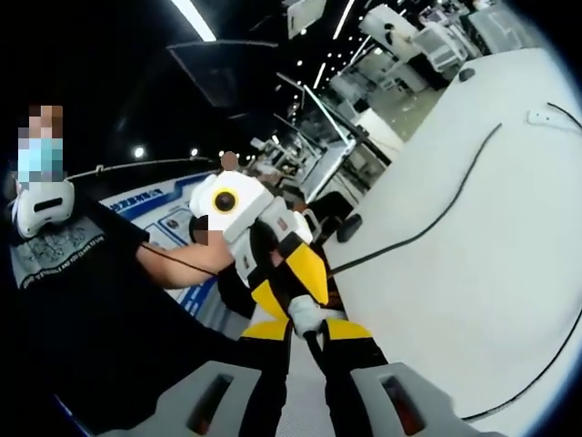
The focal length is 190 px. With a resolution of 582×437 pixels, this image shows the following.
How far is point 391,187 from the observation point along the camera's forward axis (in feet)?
1.674

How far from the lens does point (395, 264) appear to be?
1.101ft

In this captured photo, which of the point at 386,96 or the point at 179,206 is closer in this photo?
the point at 179,206

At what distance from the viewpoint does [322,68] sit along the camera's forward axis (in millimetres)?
3824

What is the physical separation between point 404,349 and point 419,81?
3.989 metres

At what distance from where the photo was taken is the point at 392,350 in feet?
0.716

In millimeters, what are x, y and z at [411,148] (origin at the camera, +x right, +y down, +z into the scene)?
(369, -256, 523)

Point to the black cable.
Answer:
[314,346]

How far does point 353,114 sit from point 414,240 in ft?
8.138

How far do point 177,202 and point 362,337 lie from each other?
8.626 ft

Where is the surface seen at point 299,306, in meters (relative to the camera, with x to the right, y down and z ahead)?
(0.000, 0.051, 0.117)

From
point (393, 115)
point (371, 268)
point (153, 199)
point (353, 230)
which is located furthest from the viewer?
point (393, 115)

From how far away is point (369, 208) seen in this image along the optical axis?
21.78 inches

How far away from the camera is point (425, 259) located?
0.912ft

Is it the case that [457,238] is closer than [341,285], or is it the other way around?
[457,238]

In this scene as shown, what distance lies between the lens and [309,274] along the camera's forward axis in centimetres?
14.7

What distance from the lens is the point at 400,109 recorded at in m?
2.809

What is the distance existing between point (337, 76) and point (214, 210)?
5.395 meters

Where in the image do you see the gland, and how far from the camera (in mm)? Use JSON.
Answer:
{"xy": [305, 315], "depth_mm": 110}
